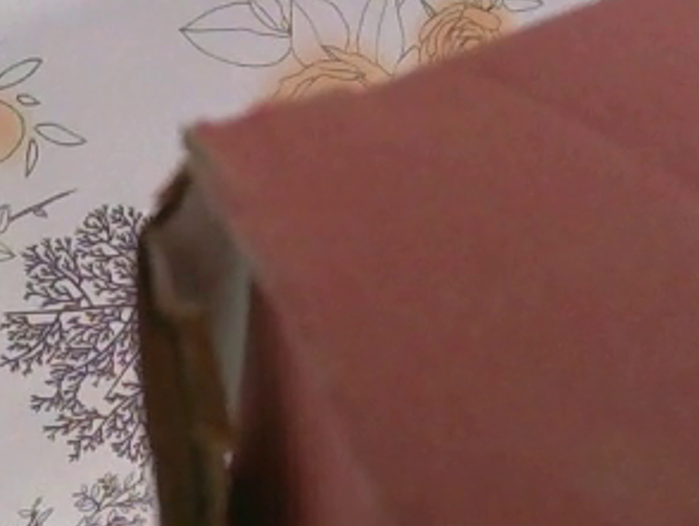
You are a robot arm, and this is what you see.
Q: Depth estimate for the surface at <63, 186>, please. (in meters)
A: 0.190
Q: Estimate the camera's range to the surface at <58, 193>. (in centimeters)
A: 19.0
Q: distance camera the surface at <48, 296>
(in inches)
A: 7.5
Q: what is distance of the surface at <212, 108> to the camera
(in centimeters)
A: 20.5
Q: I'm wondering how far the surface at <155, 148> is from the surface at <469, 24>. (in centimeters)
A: 8.7
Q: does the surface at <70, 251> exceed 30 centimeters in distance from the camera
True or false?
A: false
